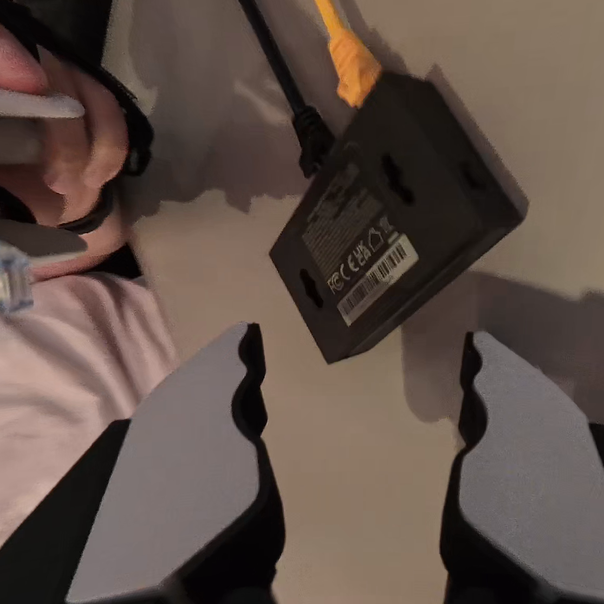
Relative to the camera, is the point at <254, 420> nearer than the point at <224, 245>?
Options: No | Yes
Yes
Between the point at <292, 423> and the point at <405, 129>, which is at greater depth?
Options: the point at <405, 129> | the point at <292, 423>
the point at <292, 423>
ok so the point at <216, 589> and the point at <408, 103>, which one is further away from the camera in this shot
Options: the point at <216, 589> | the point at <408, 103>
the point at <408, 103>
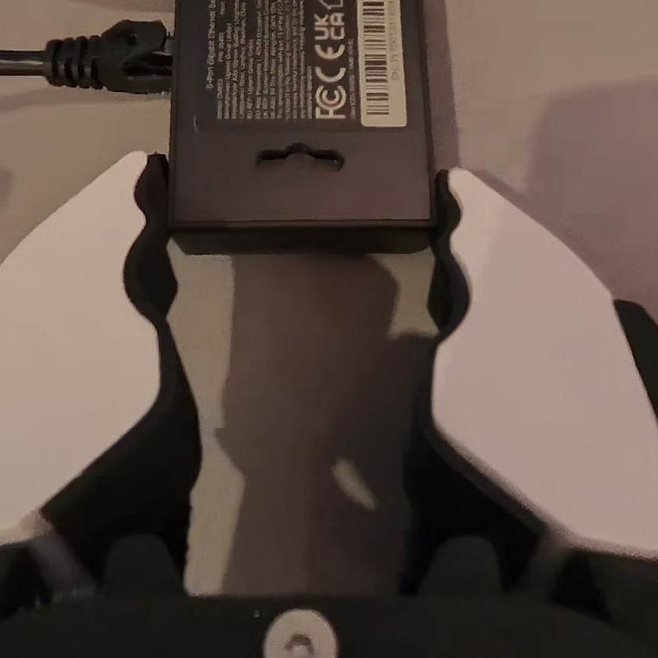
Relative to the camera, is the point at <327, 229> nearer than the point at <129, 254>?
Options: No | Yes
No
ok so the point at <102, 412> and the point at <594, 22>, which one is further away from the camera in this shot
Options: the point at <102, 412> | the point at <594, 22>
the point at <594, 22>
